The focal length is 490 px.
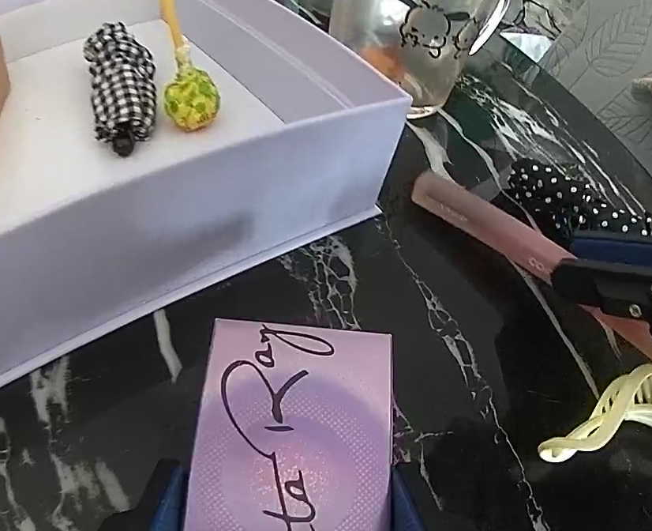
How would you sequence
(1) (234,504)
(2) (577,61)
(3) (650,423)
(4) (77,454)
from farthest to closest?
(2) (577,61)
(3) (650,423)
(4) (77,454)
(1) (234,504)

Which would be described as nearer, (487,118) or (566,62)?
(487,118)

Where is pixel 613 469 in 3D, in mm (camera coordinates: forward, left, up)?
(152, -114, -73)

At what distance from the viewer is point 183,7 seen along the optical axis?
0.263 m

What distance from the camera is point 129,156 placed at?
0.197 metres

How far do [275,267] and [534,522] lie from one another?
0.129m

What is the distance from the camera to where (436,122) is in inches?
10.50

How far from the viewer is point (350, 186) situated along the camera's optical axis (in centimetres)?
17.9

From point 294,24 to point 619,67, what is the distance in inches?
18.10

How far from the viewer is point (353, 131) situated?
15.5 centimetres

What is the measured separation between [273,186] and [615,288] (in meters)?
0.122

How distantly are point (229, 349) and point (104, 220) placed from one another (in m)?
0.048

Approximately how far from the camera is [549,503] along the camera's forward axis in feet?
0.458

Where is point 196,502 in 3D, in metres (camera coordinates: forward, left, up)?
(0.099, 0.029, -0.054)

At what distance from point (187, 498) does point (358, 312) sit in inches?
3.63

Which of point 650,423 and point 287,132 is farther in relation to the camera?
point 650,423

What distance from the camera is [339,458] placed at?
0.363 feet

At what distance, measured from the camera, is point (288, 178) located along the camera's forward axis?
0.153 metres

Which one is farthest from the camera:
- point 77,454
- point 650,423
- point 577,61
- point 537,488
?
point 577,61

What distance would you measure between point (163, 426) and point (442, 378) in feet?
0.310

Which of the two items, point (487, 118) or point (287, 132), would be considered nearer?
point (287, 132)

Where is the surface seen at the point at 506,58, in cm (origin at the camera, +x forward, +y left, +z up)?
(37.2, -15.6, 18.3)

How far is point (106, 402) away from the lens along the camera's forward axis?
0.132 m
